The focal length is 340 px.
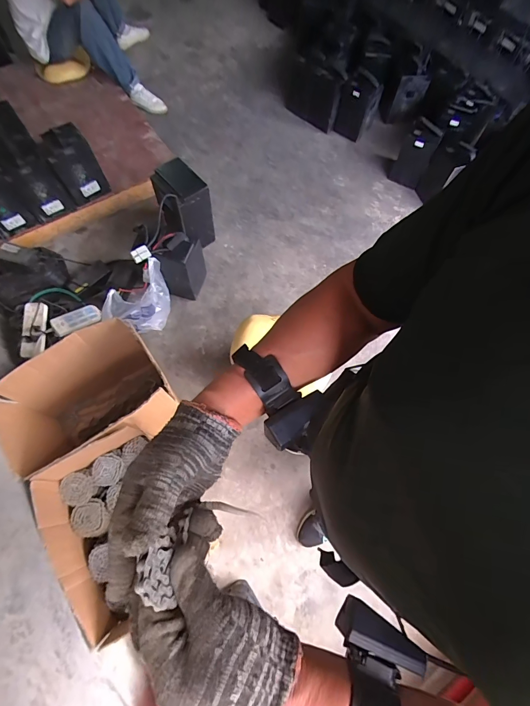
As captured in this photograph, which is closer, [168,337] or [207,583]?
[207,583]

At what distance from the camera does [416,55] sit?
189.0 cm

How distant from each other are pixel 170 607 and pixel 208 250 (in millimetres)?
1527

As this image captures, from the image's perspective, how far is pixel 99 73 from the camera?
1780 millimetres

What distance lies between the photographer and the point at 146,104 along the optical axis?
1858 millimetres

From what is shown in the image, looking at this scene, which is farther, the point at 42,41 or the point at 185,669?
the point at 42,41

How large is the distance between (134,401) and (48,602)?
66.3cm

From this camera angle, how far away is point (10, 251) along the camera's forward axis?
1383mm

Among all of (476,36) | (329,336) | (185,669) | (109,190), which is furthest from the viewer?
(476,36)

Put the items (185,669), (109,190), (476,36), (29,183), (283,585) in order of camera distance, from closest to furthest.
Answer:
1. (185,669)
2. (283,585)
3. (29,183)
4. (109,190)
5. (476,36)

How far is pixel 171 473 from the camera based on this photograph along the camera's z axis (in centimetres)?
28.0

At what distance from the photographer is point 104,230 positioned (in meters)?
1.647

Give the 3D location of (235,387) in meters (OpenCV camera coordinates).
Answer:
(-0.029, 0.035, 0.338)

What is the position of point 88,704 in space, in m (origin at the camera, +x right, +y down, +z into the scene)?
(-0.361, 0.719, 0.693)

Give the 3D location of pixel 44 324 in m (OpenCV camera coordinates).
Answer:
(-0.840, -0.107, 1.293)

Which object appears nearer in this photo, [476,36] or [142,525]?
[142,525]

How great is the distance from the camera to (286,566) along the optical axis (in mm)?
1188

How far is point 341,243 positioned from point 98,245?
1201 mm

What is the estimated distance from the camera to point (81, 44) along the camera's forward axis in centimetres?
170.6

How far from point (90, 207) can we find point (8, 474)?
47.86 inches

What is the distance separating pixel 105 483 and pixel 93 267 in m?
0.933

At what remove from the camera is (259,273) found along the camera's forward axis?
159.6cm

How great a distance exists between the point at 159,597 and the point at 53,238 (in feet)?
5.867
